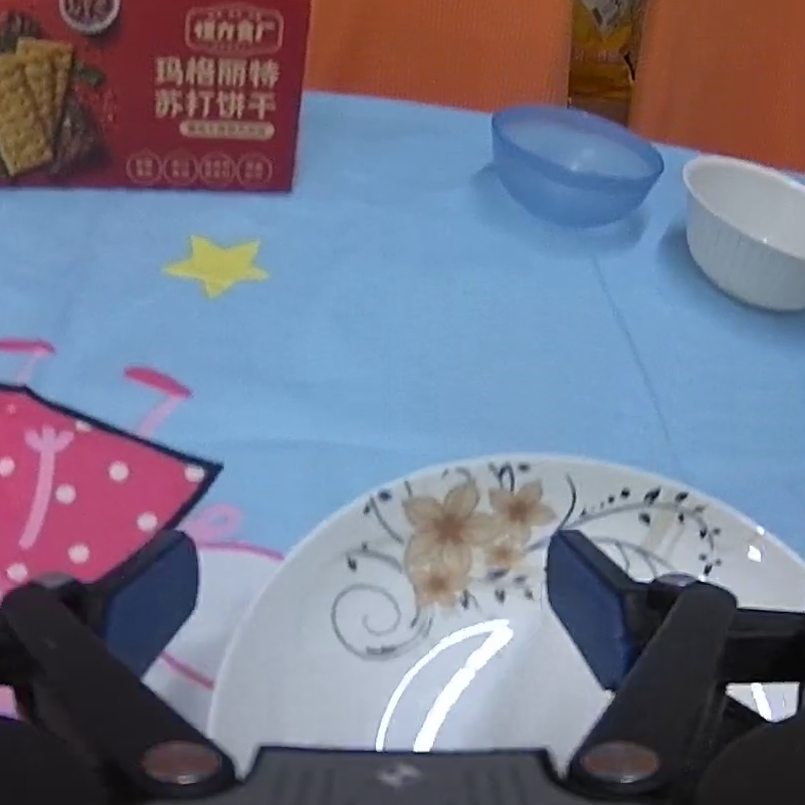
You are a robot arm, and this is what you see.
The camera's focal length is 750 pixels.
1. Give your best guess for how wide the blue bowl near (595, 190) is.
86mm.
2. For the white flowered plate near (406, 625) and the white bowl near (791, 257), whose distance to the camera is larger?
The white bowl.
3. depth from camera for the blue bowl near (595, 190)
367mm.
